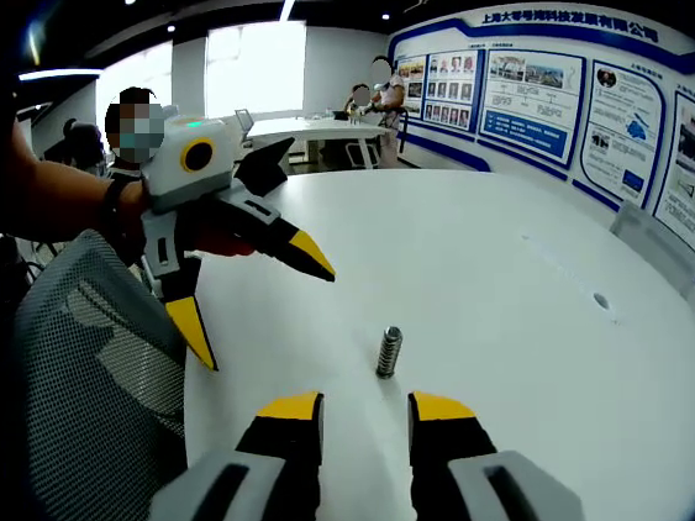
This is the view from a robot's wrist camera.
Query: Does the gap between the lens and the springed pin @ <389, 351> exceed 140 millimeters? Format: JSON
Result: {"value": true}
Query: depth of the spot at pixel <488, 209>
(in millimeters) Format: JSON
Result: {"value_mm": 562}
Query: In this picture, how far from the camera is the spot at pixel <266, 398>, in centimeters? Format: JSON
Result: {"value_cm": 19.3}
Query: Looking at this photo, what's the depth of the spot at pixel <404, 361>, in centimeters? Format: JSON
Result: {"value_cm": 22.8}
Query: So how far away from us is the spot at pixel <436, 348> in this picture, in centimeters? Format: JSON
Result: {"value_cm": 23.8}
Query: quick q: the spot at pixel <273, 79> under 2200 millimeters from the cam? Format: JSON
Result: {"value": false}
